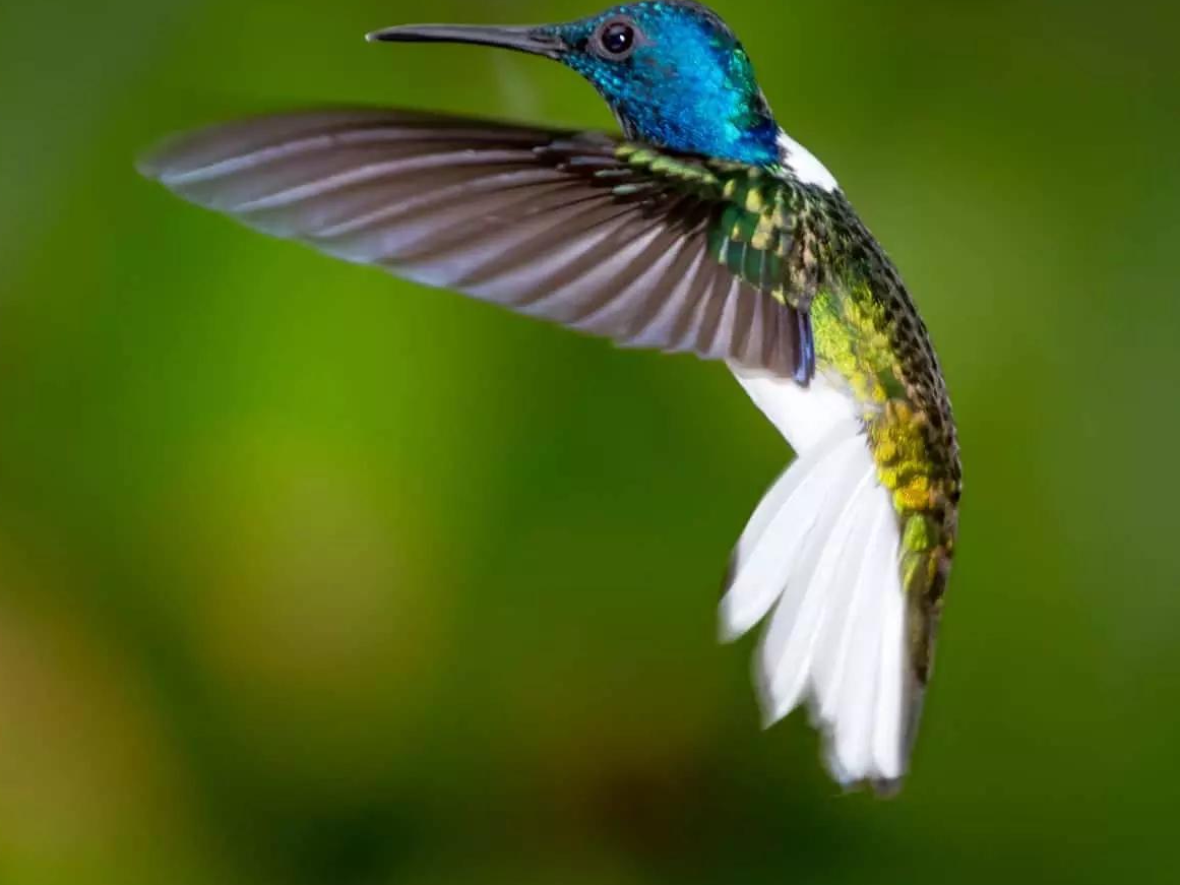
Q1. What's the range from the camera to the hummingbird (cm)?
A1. 24.1

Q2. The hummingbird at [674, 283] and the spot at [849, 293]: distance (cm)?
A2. 2.8

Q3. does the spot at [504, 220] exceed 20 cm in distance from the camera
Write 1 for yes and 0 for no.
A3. 1

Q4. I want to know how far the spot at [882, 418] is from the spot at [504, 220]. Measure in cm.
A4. 5.3

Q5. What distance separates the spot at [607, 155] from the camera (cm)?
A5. 23.8

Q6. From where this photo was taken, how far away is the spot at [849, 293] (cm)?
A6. 26.3

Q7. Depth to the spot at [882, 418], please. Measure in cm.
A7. 27.2

